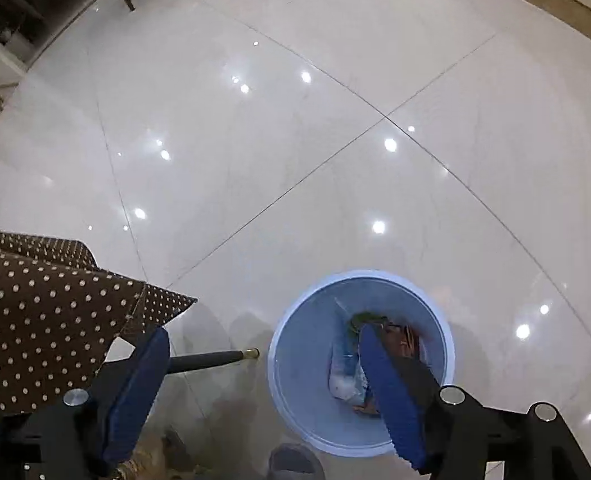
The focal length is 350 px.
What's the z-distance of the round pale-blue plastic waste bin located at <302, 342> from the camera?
~53.2 cm
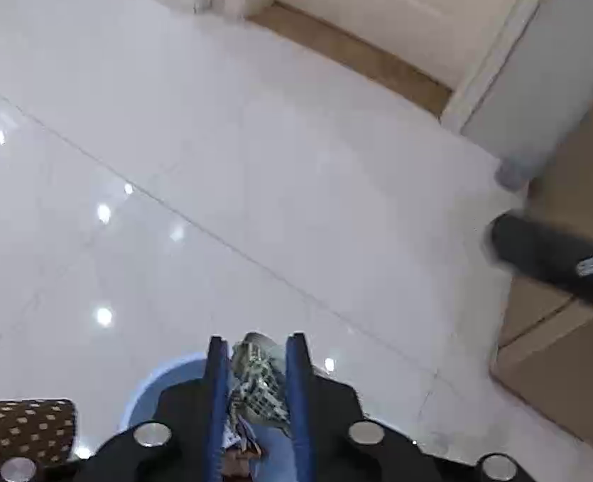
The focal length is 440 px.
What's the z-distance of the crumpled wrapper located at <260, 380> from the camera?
~12.1 cm
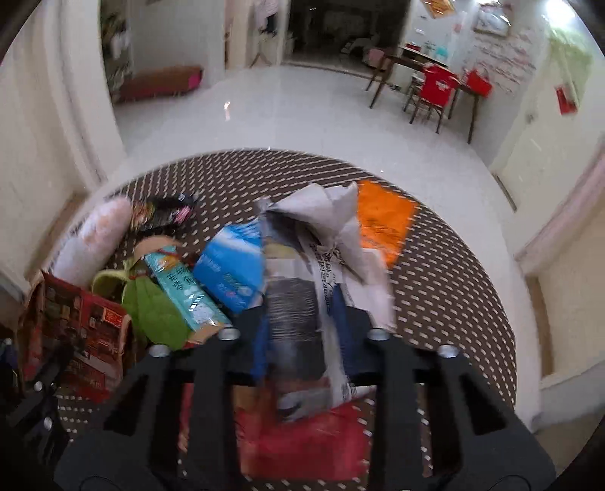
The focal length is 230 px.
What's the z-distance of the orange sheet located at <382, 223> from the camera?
~21.2 cm
